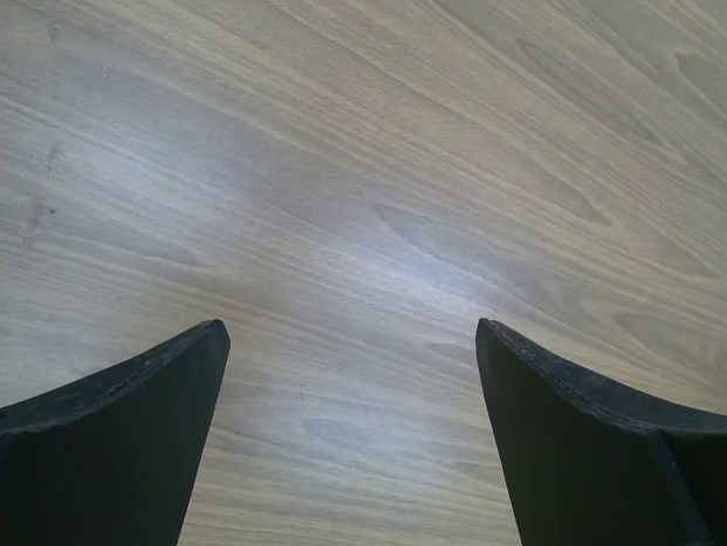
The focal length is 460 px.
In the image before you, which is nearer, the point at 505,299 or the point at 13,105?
the point at 13,105

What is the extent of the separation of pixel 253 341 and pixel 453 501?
0.177m

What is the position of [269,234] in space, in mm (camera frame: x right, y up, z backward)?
(-52, 21, -260)

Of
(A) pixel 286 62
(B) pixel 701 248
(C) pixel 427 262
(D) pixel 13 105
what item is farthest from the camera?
(B) pixel 701 248

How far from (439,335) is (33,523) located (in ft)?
0.826

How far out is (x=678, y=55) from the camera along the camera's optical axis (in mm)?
364

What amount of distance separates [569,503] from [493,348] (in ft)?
0.180

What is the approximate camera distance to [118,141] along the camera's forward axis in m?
0.233

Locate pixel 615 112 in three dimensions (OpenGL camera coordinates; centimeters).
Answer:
(19.0, 12.1, -34.4)

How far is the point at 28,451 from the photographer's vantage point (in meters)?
0.065

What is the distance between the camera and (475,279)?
0.307 meters

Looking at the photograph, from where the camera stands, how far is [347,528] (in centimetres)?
28.2

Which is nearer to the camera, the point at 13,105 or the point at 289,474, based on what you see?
the point at 13,105

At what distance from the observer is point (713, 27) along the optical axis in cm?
37.7

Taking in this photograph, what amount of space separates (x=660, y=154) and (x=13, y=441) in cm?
42.9

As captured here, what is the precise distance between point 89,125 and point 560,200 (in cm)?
29.5

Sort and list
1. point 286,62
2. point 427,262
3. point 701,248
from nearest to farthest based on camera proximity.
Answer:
point 286,62
point 427,262
point 701,248

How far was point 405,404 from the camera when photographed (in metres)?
0.293

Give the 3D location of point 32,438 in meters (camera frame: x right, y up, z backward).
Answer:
(-0.047, -0.024, -0.065)

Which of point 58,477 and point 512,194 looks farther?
point 512,194

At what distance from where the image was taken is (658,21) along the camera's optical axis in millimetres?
355

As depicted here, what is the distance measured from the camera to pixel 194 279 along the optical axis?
0.811ft

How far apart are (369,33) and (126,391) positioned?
0.254 metres
